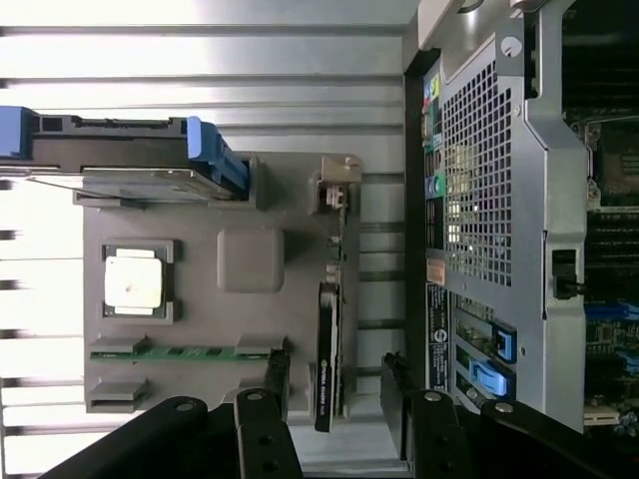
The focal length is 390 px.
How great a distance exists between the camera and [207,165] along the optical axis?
17.3cm

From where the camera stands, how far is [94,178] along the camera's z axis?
0.173 meters

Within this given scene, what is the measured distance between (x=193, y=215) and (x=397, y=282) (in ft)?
0.569

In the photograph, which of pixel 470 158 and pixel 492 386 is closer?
pixel 492 386

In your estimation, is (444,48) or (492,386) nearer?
(492,386)

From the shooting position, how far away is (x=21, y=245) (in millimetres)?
315

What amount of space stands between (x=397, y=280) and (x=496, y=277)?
5.16 inches

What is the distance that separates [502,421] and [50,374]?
0.354 metres

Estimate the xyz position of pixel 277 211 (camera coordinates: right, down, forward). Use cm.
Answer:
(-3.3, -2.6, 31.2)

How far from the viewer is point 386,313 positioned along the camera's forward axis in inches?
12.76

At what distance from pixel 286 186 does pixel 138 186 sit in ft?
0.418

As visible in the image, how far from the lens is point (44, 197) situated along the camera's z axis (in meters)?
0.315

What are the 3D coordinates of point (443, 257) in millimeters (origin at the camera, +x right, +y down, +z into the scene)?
(85, 9, 267)

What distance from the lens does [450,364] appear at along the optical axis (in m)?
0.306

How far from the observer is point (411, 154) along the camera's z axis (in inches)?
11.93

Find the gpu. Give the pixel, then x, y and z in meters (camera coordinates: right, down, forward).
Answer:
(328, 349), at (0.006, 0.065, 0.241)

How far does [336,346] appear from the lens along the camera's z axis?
0.240 metres
